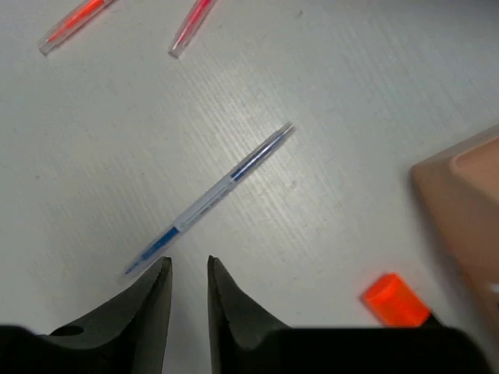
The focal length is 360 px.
Prompt: If a robot correctly reported which side of the orange pen located at (80,16) the blue pen located at (221,188) is on, what did it report, right or left?
Response: right

Prompt: If the image were rotated 180 degrees, which side of the blue pen located at (221,188) would the orange pen located at (80,16) be on, left or right?
Response: right

